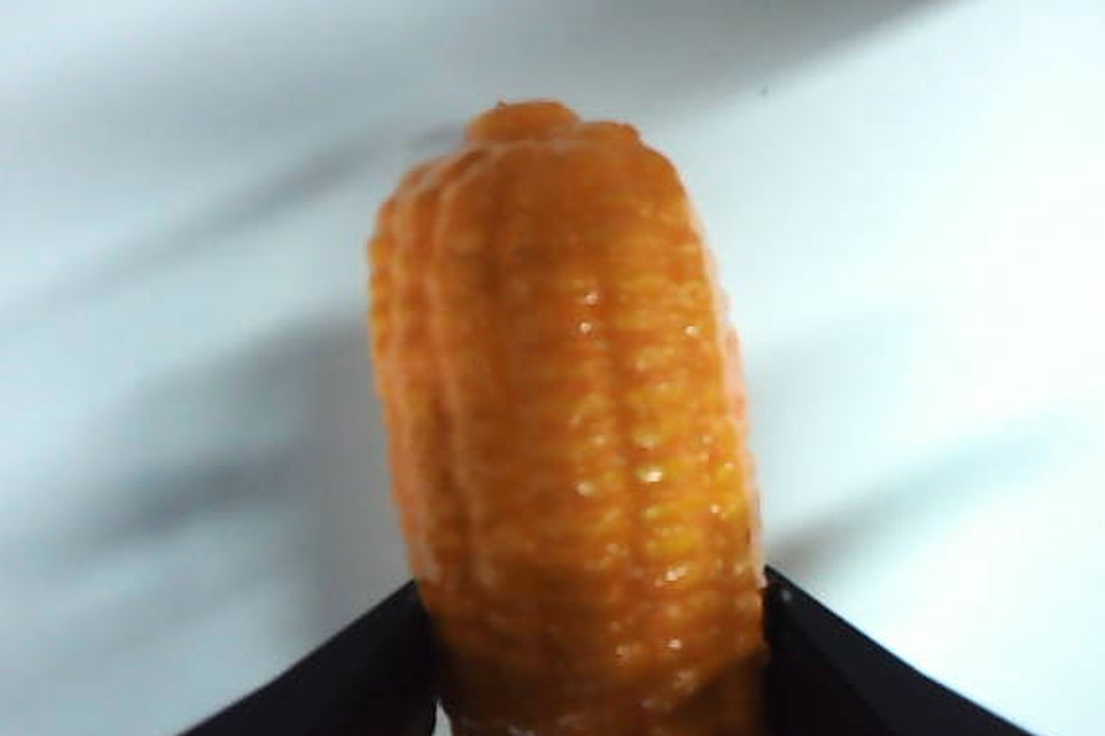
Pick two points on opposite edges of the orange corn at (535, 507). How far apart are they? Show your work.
Physical span ≈ 4.6 cm
Edge pixels: (405, 526), (751, 477)
Span in the image = √((751 - 405)² + (526 - 477)²) = 349 px
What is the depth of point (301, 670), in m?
0.098
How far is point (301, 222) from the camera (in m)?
0.163
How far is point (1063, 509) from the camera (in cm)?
17.3
